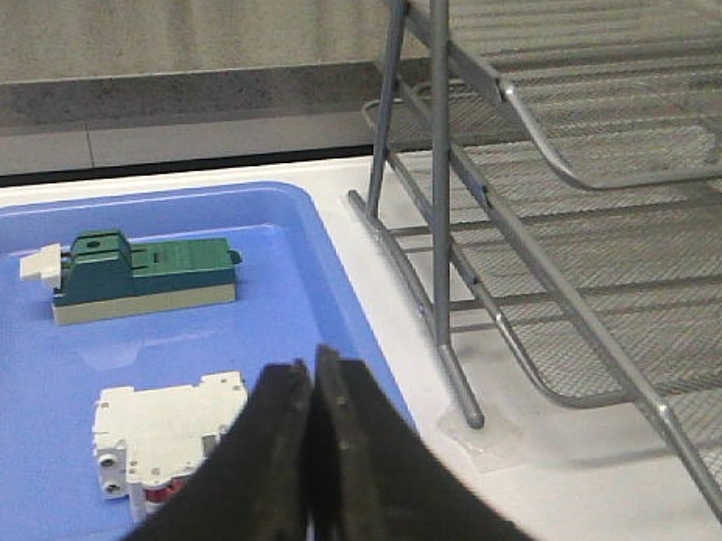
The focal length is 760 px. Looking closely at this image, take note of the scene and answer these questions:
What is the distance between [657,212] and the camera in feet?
1.98

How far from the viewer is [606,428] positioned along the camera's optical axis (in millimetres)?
448

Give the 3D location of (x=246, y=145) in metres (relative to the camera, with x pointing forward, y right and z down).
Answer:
(0.709, -0.108, -0.118)

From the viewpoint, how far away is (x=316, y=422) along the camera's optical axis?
0.11m

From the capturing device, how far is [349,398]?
101 millimetres

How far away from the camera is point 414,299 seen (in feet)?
1.68

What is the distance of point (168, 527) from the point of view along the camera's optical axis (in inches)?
2.83

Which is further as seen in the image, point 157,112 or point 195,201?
point 157,112

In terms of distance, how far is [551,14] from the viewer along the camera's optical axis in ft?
1.90

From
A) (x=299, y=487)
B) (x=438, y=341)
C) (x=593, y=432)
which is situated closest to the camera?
(x=299, y=487)

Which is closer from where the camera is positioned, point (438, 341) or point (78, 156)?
point (438, 341)

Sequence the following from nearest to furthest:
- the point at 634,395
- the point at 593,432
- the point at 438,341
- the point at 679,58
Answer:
the point at 634,395
the point at 593,432
the point at 438,341
the point at 679,58

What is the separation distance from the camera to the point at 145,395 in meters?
0.40

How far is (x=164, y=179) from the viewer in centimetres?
68.4

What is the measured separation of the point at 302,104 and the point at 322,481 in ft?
2.04

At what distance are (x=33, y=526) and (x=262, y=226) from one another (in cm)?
30.2

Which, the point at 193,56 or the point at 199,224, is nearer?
the point at 199,224

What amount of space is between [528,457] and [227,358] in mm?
188

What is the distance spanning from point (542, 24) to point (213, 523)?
54.7cm

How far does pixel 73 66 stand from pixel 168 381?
13.47 inches

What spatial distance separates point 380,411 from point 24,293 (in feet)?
1.63

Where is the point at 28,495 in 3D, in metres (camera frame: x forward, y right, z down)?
(0.388, -0.170, 0.115)

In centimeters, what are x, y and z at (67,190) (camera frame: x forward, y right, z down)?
(66.3, -26.1, -7.1)
